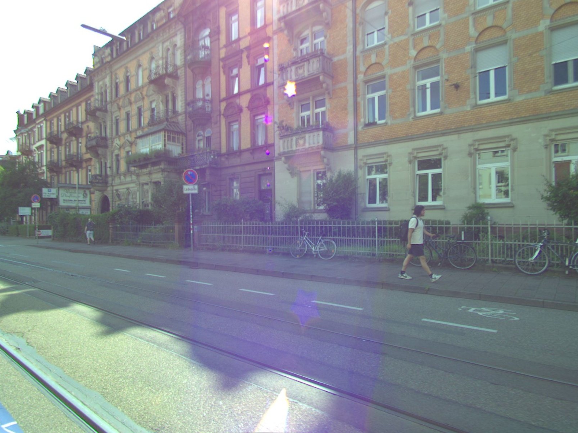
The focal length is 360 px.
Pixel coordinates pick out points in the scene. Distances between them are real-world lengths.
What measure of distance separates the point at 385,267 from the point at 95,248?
62.2 ft

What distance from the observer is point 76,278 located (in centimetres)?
982

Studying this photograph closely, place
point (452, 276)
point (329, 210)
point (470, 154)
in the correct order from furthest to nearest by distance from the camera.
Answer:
point (329, 210) > point (470, 154) > point (452, 276)

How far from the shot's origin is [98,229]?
23.4 m

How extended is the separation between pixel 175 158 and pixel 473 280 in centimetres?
2299

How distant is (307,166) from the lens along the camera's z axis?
20223 mm

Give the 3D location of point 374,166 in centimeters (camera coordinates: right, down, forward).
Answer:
(421, -241, 1830)

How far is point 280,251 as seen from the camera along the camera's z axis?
1424cm

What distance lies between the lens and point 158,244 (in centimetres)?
1916

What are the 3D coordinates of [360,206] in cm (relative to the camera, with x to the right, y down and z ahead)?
(357, -49, 1841)

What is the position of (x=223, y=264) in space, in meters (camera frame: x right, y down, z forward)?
(-2.32, 1.65, 12.55)

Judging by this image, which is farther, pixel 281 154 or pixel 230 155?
pixel 230 155

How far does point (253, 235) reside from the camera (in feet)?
50.2

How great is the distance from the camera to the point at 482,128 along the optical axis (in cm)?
1507

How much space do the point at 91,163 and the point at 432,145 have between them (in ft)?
116

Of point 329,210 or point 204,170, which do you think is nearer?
point 329,210

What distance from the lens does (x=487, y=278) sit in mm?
8816

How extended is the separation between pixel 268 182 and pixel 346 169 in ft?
21.8

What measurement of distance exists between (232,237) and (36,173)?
126ft

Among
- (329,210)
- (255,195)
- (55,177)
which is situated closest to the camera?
(329,210)

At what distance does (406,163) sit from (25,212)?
35.7 m

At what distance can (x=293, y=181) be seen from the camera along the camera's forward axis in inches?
822

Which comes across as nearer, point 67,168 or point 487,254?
point 487,254
